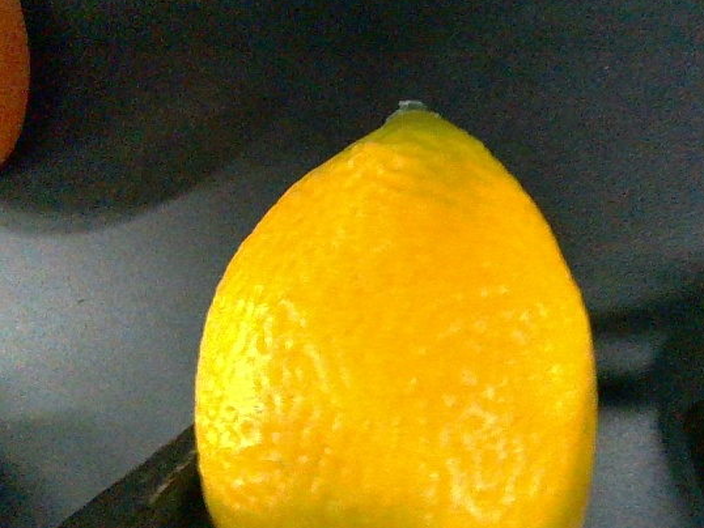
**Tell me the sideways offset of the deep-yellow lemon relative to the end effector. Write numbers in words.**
one centimetre to the left

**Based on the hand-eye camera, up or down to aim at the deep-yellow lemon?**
up

